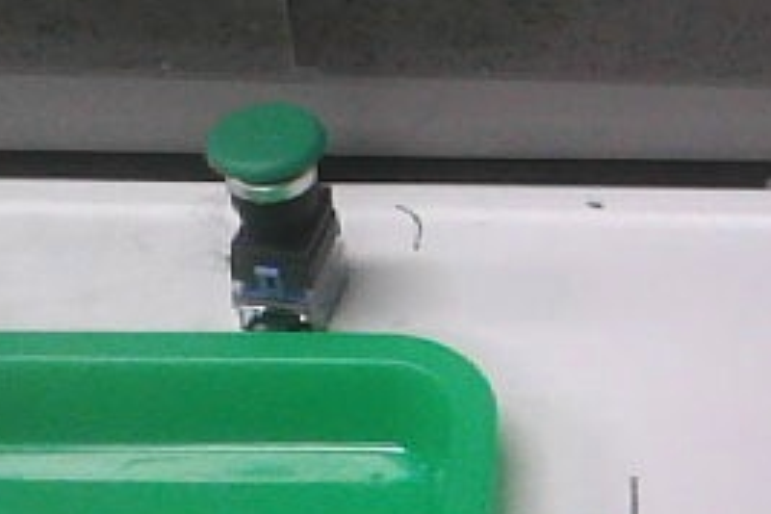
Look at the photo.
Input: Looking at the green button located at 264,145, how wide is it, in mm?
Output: 38 mm.
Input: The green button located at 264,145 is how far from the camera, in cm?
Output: 45.8 cm.
